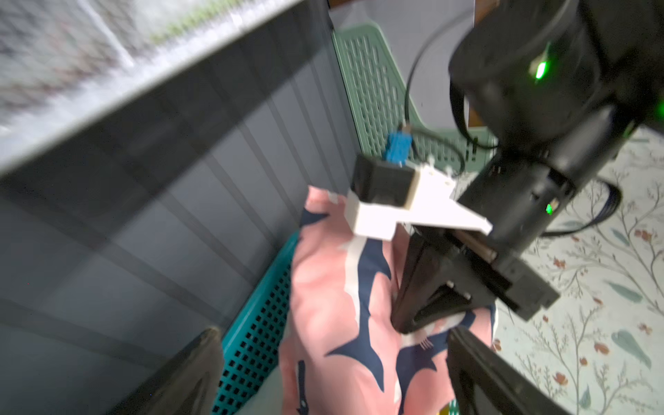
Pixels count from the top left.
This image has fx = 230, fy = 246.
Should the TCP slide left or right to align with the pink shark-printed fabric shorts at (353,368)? right
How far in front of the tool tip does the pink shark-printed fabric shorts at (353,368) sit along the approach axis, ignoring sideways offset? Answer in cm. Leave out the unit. 3.5
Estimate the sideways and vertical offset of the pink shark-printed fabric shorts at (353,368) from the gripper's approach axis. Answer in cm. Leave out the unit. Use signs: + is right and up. [1.5, -8.0]
